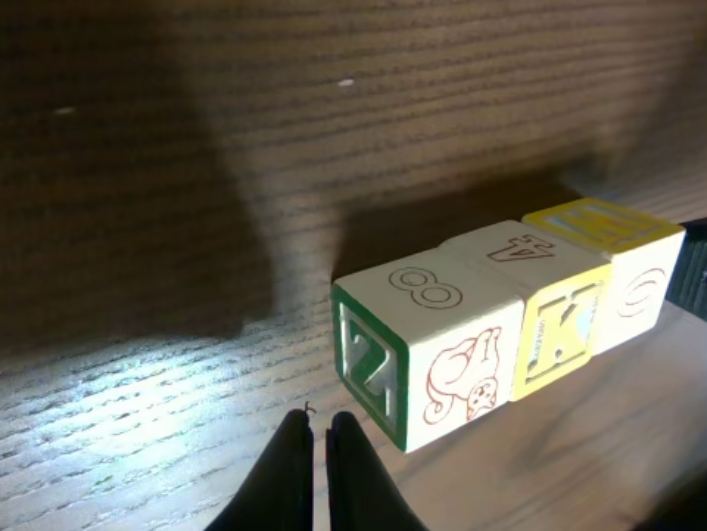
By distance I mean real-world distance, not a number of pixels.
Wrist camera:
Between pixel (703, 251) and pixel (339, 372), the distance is 97 mm.
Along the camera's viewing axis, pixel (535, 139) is 128 mm out.
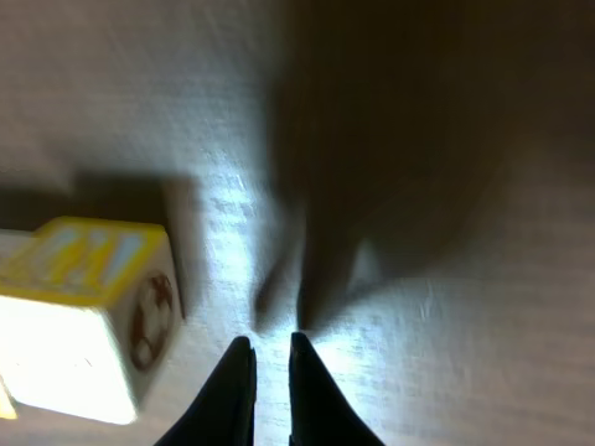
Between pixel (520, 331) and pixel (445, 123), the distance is 49 mm.
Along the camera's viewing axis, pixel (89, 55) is 74 mm out.
